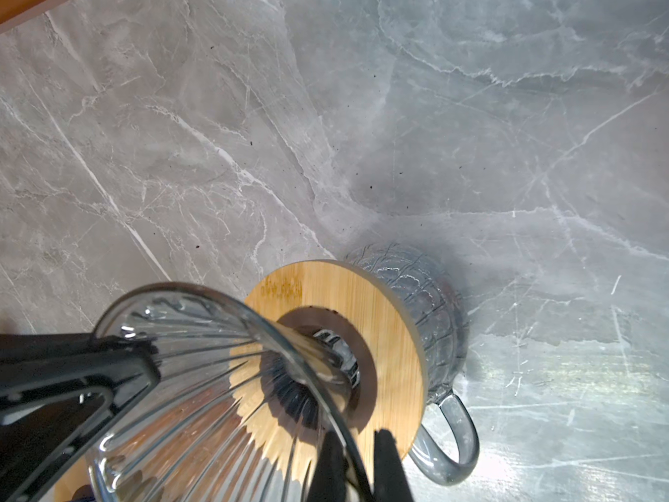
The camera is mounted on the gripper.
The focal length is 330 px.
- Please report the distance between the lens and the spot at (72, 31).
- 393 mm
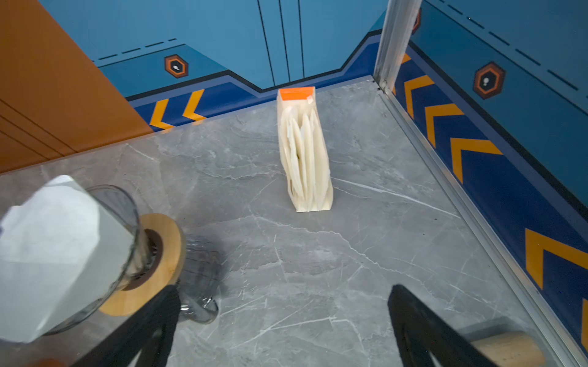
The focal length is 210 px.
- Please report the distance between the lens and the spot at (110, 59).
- 386 mm
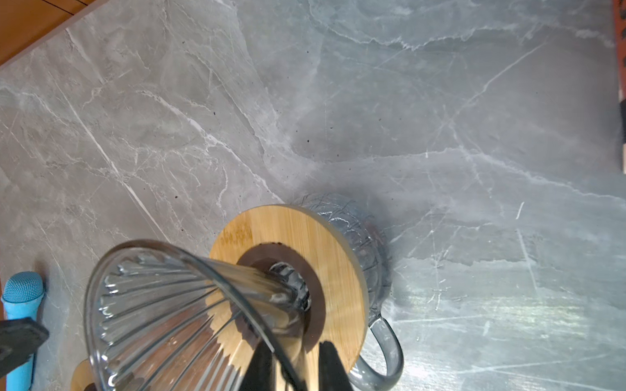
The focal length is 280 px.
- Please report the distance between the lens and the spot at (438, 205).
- 218 mm
